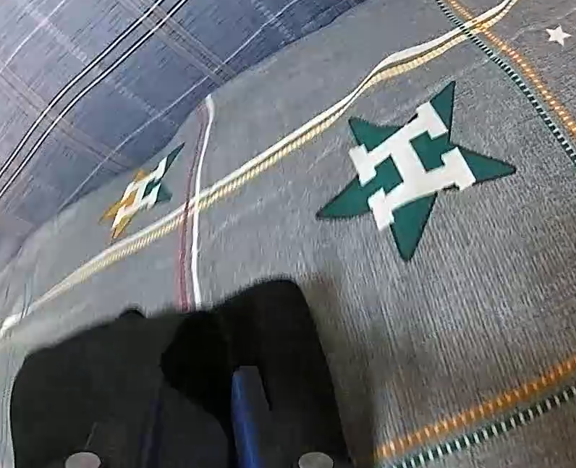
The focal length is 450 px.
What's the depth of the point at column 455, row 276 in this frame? 19.0 cm
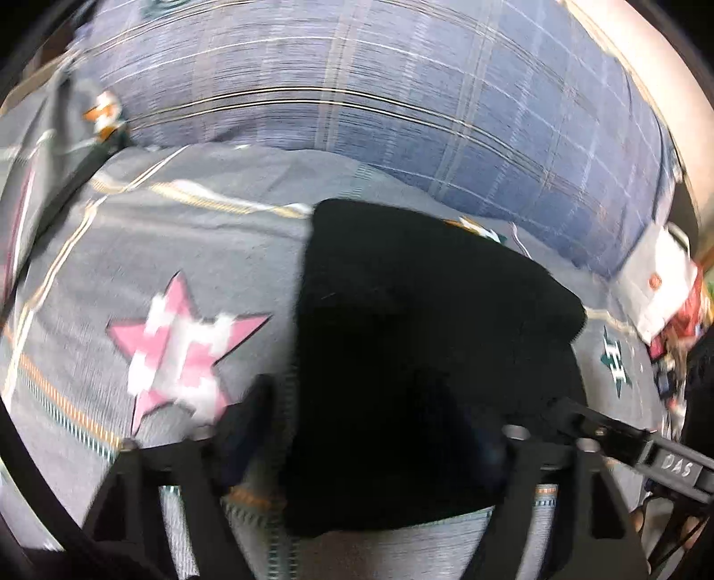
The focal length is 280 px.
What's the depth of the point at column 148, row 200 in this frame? 17.7 cm
